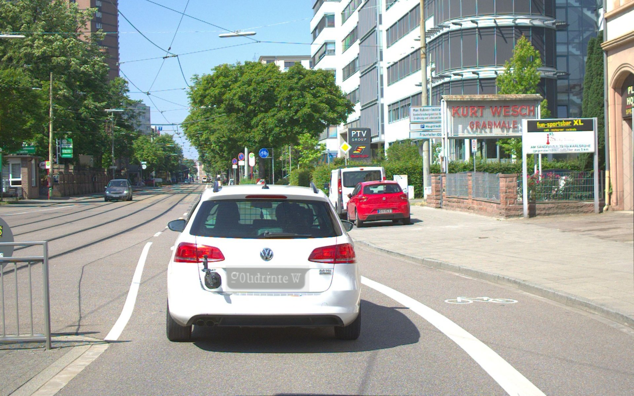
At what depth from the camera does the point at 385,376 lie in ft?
28.6

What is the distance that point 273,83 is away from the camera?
73277 mm

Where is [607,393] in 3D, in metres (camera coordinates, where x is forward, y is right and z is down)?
(7.90, 2.05, 1.39)

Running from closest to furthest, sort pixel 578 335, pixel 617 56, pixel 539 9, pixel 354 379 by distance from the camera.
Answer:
1. pixel 354 379
2. pixel 578 335
3. pixel 617 56
4. pixel 539 9

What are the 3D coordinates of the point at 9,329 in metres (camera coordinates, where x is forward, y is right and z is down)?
(11.51, -3.11, 1.37)

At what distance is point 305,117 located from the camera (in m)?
72.7

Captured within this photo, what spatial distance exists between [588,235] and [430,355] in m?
15.3

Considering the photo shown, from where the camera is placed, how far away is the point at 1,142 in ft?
257

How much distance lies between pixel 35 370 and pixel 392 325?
4.03 metres

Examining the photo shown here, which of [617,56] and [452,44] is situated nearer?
[617,56]

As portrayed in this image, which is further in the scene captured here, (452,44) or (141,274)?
(452,44)

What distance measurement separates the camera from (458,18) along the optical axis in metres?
70.7

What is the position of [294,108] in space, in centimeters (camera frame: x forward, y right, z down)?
(7295, -129, -549)

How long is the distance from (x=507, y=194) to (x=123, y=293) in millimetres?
21314

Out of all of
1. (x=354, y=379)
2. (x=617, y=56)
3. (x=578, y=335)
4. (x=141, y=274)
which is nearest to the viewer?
(x=354, y=379)

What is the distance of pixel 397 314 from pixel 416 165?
51.9 meters

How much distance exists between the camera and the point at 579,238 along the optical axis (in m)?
23.2

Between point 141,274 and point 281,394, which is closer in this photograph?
point 281,394

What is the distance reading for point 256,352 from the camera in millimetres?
9580

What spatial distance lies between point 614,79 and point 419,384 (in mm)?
27124

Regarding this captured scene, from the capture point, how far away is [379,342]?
10435 mm

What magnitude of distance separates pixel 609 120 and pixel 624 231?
9788 mm

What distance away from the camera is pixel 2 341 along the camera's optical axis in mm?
9835
